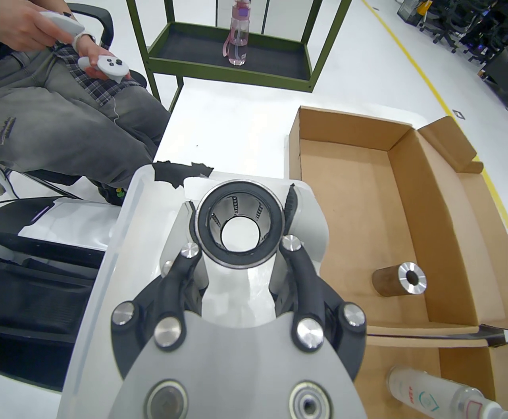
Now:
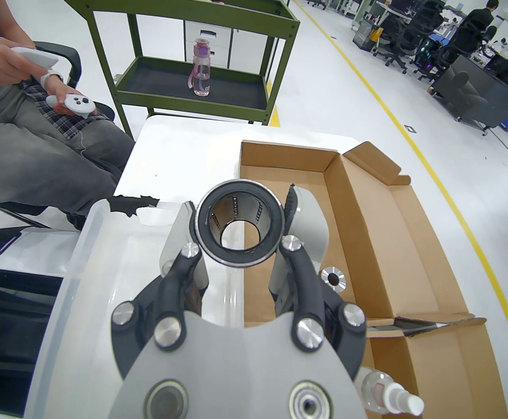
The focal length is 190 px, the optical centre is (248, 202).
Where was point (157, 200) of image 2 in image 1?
[211, 169]
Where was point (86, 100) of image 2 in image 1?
[120, 62]
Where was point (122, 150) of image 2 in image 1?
[156, 119]
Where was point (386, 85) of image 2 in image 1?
[433, 64]
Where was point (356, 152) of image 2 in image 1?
[434, 128]
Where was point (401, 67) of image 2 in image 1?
[450, 46]
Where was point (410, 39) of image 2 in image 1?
[462, 14]
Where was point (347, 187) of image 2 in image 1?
[424, 169]
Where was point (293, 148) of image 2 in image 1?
[358, 118]
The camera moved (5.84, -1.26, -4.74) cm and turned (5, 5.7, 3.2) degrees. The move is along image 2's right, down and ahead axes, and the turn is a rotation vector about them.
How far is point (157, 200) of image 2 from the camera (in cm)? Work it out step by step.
Match in image 1: (211, 169)
Lens distortion: small
Corrected for the turn = (211, 169) rotated by (-5, -5.7, -3.2) degrees = (190, 188)
Shift in x = 190 - 157 = 33 px
Pixels from centre = 190 - 248 = -58 px
Depth = (focal length * move right - pixels from centre * move ahead) / shift = (190 * 5.84 - (-58) * (-4.74)) / 33 = (1109.6 - 274.92) / 33 = 834.68 / 33 = 25.3 cm
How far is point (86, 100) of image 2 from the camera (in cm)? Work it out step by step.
Match in image 1: (120, 62)
Lens distortion: too large to triangulate
Depth by eye ~ 48.6 cm
